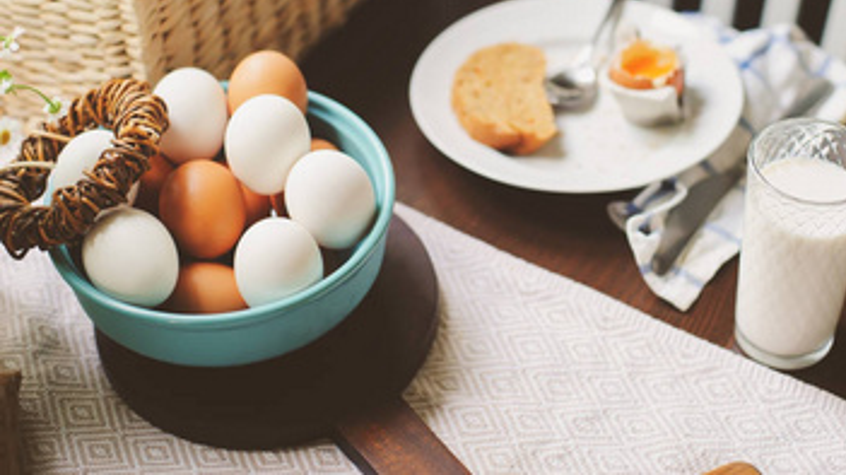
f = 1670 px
**Depth reading at the white ceramic plate at pixel <596, 126>?
[A] 109.8 centimetres [B] 228.1 centimetres**
[A]

**For this image, determine the depth of the metal knife at pixel <719, 189>.
[A] 105.6 centimetres [B] 209.1 centimetres**
[A]

**From this vantage point, how far off is the teal enamel bowl at pixel <268, 317>?
[A] 86.8 centimetres [B] 141.6 centimetres [C] 230.9 centimetres**
[A]

**How far does the blue striped napkin at pixel <765, 104> lie from the point of view of this shot?
[A] 198.3 centimetres [B] 62.8 centimetres [C] 111.6 centimetres**
[C]

**Quick one: depth of the glass of milk at pixel <801, 237>?
[A] 184.1 centimetres [B] 374.8 centimetres [C] 90.5 centimetres [D] 762.8 centimetres**
[C]

